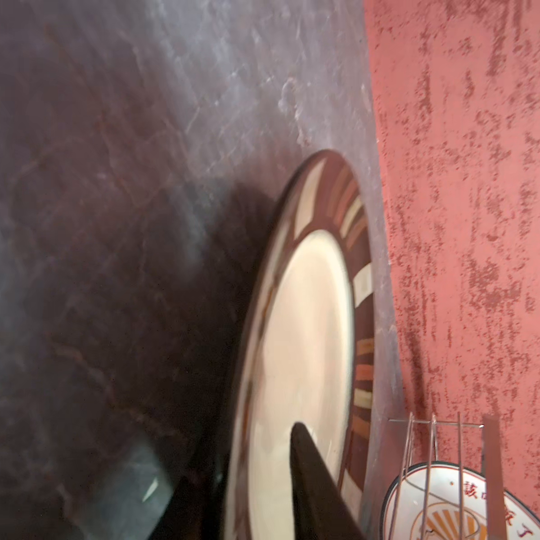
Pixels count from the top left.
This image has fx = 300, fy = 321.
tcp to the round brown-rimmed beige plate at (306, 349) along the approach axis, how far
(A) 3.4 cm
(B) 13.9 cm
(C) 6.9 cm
(C) 6.9 cm
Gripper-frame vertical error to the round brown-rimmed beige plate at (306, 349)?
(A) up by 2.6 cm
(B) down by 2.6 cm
(B) down by 2.6 cm
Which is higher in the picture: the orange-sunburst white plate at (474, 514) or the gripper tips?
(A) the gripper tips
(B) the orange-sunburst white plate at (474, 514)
(A) the gripper tips
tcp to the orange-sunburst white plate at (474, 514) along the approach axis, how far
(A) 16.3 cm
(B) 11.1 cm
(B) 11.1 cm
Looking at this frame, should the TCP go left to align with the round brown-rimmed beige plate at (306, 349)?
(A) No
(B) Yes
(A) No
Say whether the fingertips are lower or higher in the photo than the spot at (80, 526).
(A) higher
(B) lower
(A) higher
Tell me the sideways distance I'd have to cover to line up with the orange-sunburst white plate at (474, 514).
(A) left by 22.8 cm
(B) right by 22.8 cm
(B) right by 22.8 cm
